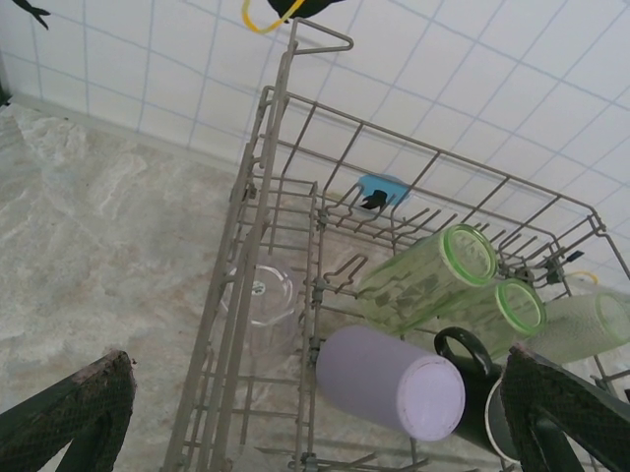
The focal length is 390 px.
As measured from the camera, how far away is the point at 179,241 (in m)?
0.462

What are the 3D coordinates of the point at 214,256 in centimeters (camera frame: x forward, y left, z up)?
(46.6, 12.1, -2.2)

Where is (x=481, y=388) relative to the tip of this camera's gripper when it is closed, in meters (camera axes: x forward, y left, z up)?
(0.248, -0.149, -0.103)

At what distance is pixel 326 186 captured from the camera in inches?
24.15

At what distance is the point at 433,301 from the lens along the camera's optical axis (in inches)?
15.30

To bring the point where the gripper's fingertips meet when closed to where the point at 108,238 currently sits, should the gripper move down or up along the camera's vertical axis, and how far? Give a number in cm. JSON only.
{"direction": "up", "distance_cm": 3.2}

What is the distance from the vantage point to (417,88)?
493 millimetres

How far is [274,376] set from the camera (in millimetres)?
403

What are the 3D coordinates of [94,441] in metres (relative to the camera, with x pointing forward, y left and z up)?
(0.082, 0.047, -0.044)

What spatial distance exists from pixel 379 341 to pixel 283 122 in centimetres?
34.2

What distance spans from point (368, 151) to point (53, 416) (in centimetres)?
54.3

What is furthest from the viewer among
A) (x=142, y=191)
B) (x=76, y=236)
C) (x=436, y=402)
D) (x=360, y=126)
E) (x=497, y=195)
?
(x=497, y=195)

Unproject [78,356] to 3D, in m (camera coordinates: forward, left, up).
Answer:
(0.350, 0.216, -0.109)

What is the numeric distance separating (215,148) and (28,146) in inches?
9.18

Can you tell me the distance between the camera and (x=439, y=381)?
287 millimetres

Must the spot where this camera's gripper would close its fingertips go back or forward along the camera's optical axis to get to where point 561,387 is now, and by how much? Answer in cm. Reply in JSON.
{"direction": "back", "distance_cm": 2.2}

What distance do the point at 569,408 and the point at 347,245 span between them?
487 mm

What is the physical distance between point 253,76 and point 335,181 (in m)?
0.202

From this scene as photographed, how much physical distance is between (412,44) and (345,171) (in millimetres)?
206

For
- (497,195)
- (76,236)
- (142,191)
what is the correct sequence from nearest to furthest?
(76,236), (142,191), (497,195)

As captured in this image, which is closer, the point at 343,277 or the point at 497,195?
the point at 343,277

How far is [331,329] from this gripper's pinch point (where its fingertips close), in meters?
0.371

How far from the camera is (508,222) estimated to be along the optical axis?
2.153 ft

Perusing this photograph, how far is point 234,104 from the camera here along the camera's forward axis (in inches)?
20.74

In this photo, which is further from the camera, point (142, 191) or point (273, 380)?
point (142, 191)

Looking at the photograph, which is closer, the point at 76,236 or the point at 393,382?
the point at 393,382

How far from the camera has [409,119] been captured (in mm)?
526
